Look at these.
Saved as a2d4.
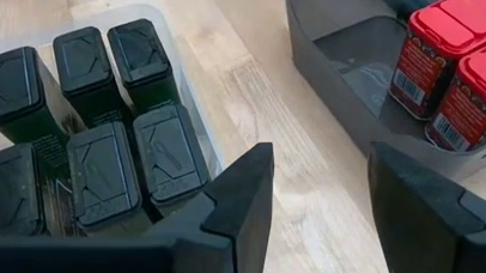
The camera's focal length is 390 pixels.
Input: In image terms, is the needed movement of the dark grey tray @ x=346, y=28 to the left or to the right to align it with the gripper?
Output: left
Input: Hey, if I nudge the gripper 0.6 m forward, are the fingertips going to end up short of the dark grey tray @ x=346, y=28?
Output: no
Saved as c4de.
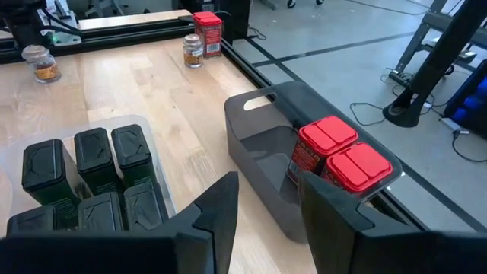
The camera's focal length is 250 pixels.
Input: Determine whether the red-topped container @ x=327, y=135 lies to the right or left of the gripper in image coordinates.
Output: right
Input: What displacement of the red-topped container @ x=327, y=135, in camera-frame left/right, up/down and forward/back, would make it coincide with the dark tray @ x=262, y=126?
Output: 0.067 m to the left / 0.016 m up / 0.118 m forward
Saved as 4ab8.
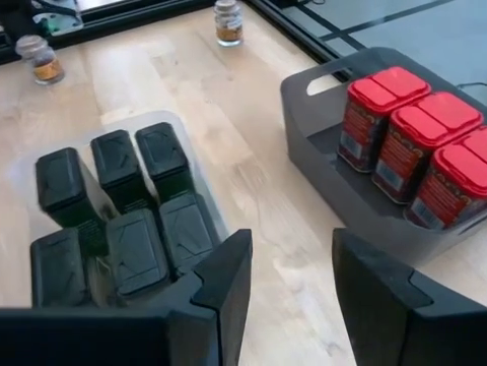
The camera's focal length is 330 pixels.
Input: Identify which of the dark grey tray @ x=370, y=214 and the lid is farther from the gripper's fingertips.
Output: the lid
